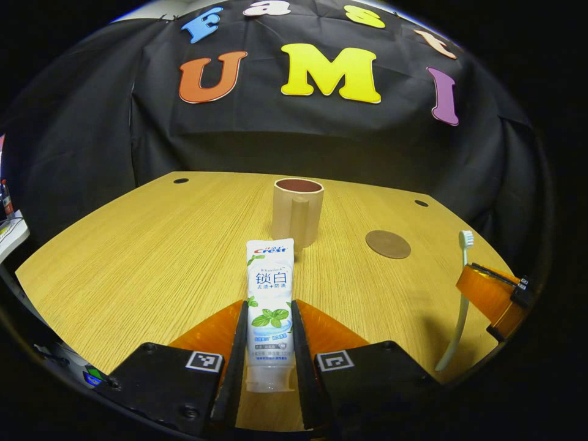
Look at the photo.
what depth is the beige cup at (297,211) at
24.2 cm.

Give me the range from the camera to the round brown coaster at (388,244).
32.5 cm.

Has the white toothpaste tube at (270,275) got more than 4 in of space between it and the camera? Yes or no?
Yes.

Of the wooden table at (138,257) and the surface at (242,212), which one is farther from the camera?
The surface at (242,212).

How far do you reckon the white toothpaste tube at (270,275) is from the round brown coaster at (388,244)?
26.5 cm.

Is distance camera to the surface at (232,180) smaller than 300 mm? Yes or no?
No.

